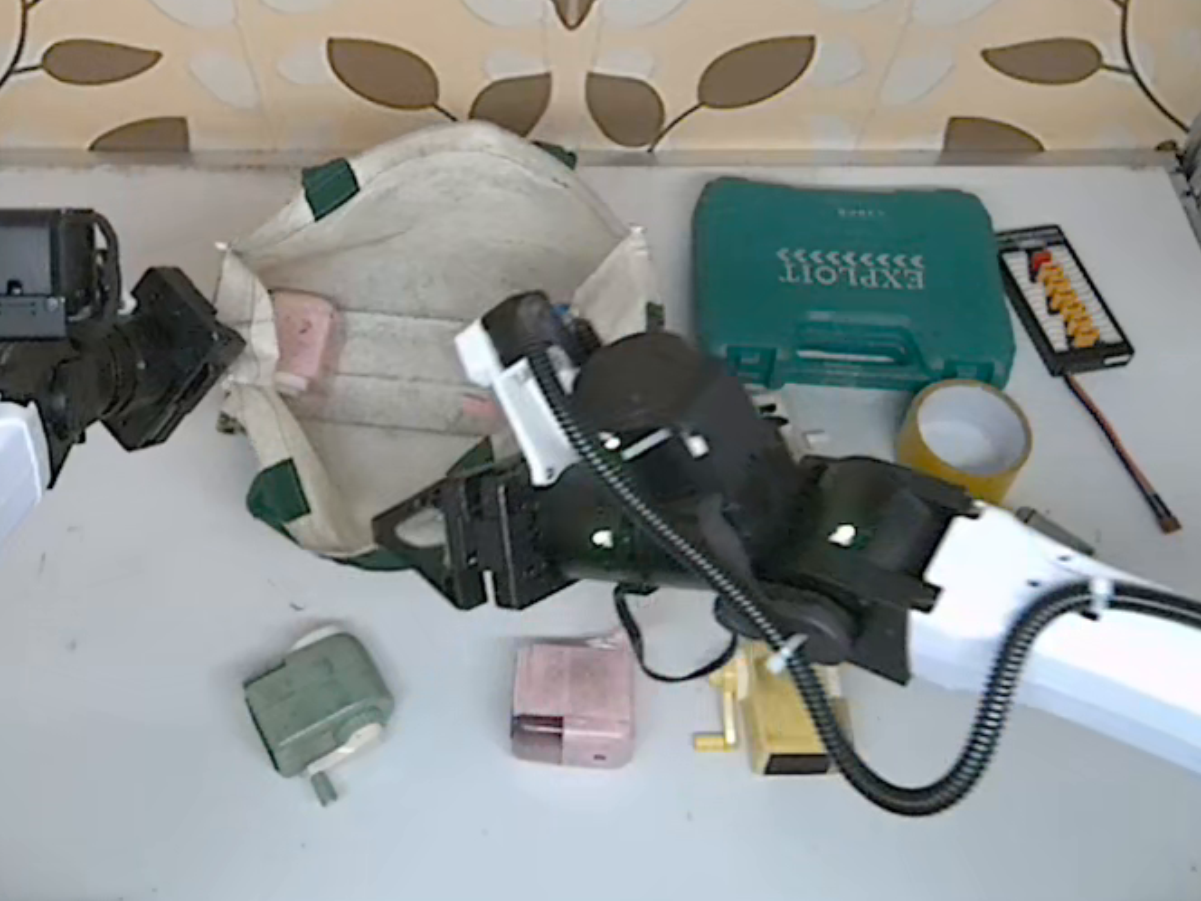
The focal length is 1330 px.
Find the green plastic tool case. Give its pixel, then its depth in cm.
(811, 286), 106.7 cm
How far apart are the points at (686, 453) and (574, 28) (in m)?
0.681
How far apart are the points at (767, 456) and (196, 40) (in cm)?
75.8
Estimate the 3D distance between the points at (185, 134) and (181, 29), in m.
0.129
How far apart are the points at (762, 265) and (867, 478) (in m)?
0.534
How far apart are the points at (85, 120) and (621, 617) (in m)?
0.799
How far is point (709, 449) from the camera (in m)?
0.521
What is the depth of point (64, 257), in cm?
70.1
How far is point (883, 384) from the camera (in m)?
1.030
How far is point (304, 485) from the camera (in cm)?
87.7
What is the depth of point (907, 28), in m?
1.145
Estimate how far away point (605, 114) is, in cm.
121.8
